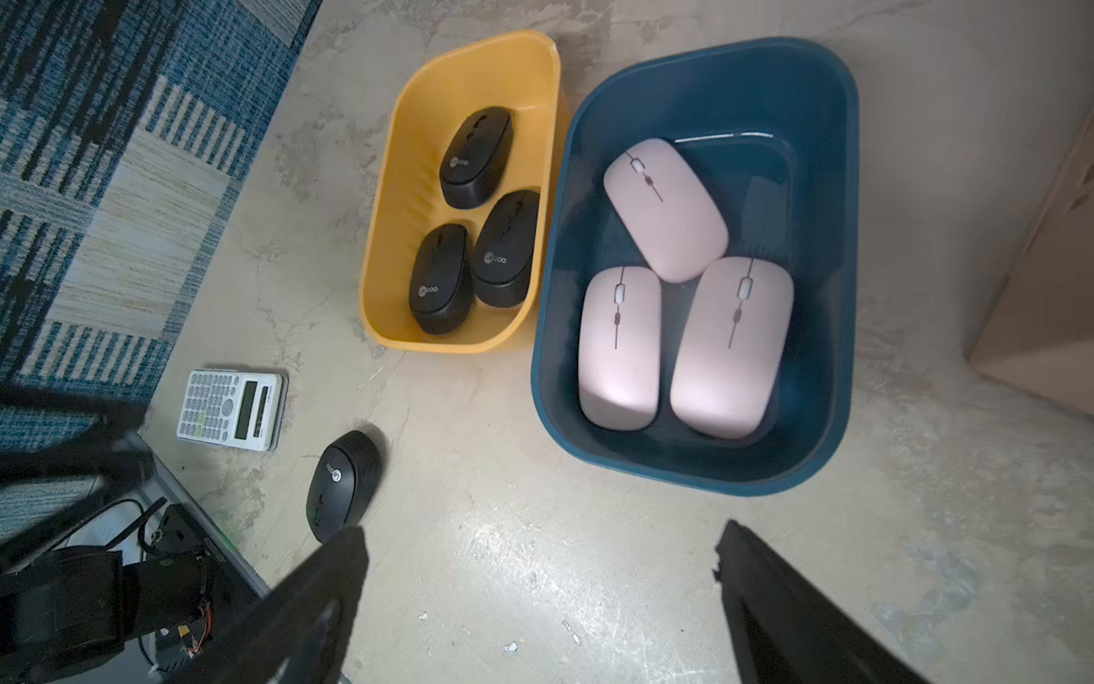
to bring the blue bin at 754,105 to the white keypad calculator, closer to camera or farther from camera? farther
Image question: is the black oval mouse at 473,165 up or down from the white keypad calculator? up
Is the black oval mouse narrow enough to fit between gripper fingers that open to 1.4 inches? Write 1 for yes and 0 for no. 0
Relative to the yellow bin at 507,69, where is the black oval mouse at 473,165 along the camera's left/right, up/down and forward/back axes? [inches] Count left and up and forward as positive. [1.2, -2.9, 0.4]
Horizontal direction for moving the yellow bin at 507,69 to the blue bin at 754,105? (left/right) right
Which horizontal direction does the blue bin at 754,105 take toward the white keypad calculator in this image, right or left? left
